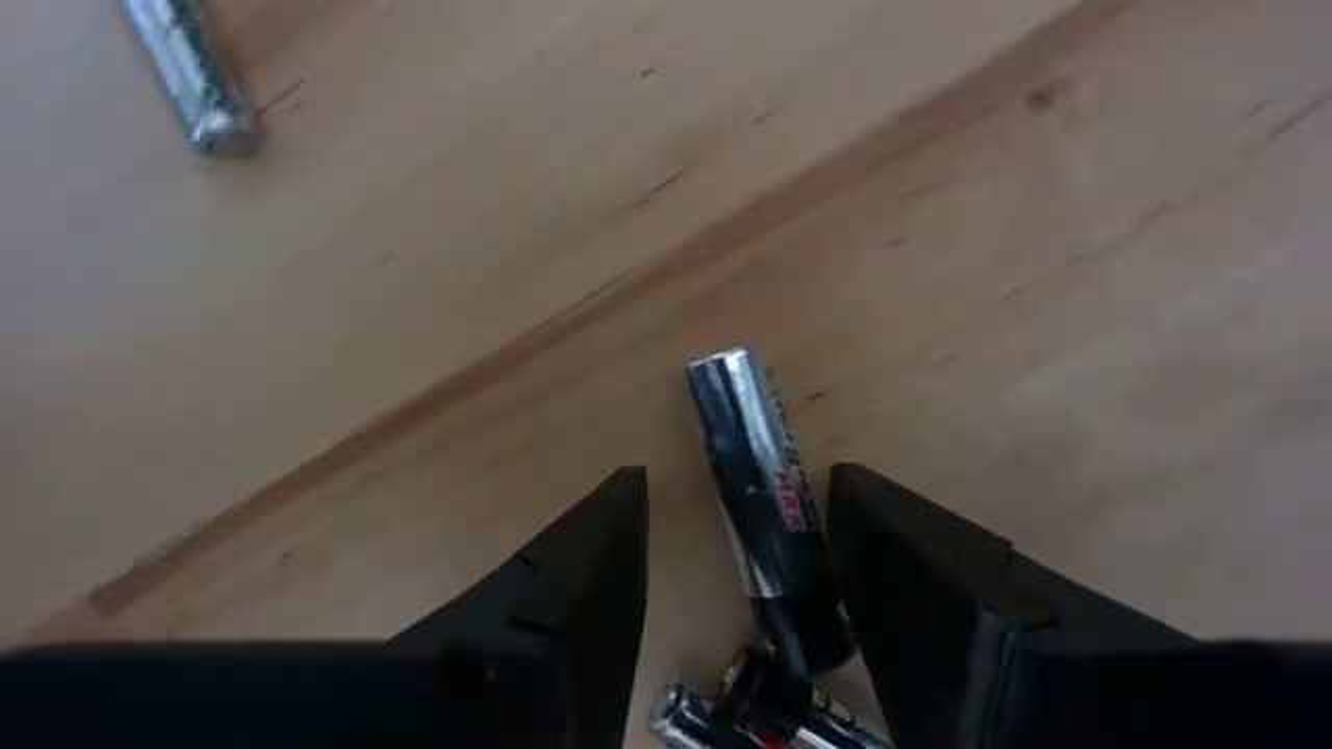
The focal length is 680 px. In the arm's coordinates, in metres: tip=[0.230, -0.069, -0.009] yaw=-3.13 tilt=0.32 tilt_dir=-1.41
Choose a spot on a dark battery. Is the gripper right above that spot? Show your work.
Dark battery: pixel (779, 539)
Where the gripper would land: (732, 498)
Gap right in the image ≈ 0.006 m
Gap up in the image ≈ -0.004 m
Image right, in the arm's axes = (cos(yaw), sin(yaw)) = (cos(-3.13), sin(-3.13)) = (-1.000, -0.012)
Image up, in the arm's axes = (-sin(yaw), cos(yaw)) = (0.012, -1.000)
Move = gap right * image right + gap up * image up = 0.006 * (-1.000, -0.012) + (-0.004) * (0.012, -1.000) = (-0.006, 0.004) m
Goal = tip + move = (0.230, -0.069) + (-0.006, 0.004) = (0.224, -0.065) m
Length of the move = sqrt((-0.006)^2 + 0.004^2) = 0.007 m
Lined up (within 0.02 m)? 0.007 < 0.02, so yes
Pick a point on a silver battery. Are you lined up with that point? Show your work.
Silver battery: pixel (215, 113)
Where the gripper would land: (732, 498)
Gap right in the image ≈ -0.083 m
Gap up in the image ≈ 0.063 m
Image right, in the arm's axes = (cos(yaw), sin(yaw)) = (cos(-3.13), sin(-3.13)) = (-1.000, -0.012)
Image up, in the arm's axes = (-sin(yaw), cos(yaw)) = (0.012, -1.000)
Move = gap right * image right + gap up * image up = -0.083 * (-1.000, -0.012) + 0.063 * (0.012, -1.000) = (0.084, -0.062) m
Goal = tip + move = (0.230, -0.069) + (0.084, -0.062) = (0.314, -0.131) m
Length of the move = sqrt(0.084^2 + (-0.062)^2) = 0.104 m
Lined up (within 0.02 m)? 0.104 >= 0.02, so no
